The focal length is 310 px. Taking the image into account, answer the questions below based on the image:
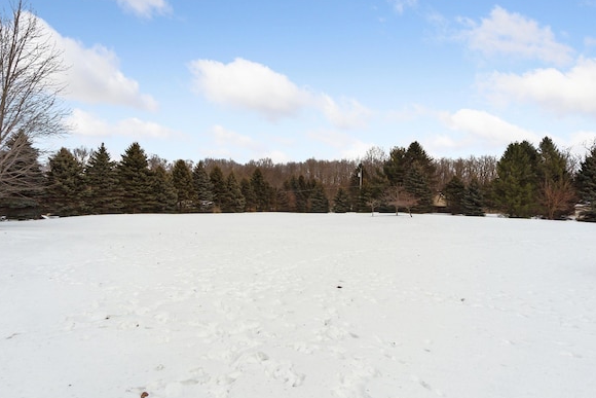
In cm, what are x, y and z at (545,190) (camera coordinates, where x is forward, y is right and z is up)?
(2966, 2386, 78)

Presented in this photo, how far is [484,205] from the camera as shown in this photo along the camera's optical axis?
3434cm

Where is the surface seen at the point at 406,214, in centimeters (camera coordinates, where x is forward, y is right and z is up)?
(3218, 1138, -164)

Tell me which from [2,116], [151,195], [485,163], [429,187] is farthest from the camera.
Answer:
[485,163]

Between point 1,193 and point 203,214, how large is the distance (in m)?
17.7

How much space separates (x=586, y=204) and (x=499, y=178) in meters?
7.61

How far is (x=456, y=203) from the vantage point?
3762 centimetres

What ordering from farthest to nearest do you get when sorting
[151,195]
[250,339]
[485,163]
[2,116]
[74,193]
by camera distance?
1. [485,163]
2. [151,195]
3. [74,193]
4. [2,116]
5. [250,339]

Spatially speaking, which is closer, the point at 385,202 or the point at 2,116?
the point at 2,116

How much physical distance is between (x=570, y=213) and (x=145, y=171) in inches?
1721

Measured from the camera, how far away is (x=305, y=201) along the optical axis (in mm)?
50103

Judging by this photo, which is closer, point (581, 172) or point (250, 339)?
point (250, 339)

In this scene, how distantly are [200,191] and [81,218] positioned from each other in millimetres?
15929

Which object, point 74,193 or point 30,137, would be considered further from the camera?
point 74,193

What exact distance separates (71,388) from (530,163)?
43.9 m

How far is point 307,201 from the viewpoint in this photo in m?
49.4

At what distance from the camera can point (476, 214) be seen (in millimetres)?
33966

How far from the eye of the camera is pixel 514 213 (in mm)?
32076

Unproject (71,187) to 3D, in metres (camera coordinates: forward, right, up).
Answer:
(27.06, -20.15, 0.99)

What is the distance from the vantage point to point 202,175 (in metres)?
38.5

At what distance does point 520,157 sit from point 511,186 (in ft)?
15.0

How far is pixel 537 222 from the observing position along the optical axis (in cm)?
2236

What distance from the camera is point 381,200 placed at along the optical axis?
3276 centimetres
